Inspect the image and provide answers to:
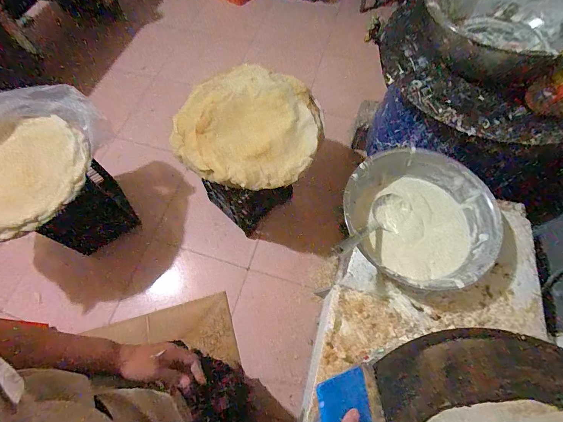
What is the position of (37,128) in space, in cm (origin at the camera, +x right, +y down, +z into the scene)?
(-87.5, -29.7, 105.5)

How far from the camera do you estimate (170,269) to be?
1.42m

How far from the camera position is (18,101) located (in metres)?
1.03

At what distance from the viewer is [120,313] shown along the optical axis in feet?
4.44

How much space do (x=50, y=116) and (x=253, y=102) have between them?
2.414 feet

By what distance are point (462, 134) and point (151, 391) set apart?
886mm

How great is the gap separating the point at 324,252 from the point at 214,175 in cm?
64.0

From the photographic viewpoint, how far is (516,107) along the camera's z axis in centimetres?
72.4

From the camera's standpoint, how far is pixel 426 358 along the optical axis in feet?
1.55

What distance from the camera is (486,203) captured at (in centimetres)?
80.0

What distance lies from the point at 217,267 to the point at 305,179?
0.58 m

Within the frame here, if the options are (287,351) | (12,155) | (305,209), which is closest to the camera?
(12,155)

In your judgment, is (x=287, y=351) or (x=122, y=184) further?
(x=122, y=184)

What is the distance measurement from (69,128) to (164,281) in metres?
0.74

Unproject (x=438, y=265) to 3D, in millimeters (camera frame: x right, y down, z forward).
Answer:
(397, 137, 795)

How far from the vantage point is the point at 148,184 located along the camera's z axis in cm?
156.0

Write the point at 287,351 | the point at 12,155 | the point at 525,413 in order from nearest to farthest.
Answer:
the point at 525,413 → the point at 12,155 → the point at 287,351

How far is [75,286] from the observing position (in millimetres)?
1430

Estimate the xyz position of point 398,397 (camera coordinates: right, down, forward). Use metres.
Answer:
(0.165, 0.265, 0.450)

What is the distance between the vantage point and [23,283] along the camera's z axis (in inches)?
51.97

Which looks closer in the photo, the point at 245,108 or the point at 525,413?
the point at 525,413

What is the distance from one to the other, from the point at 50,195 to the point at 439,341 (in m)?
1.14
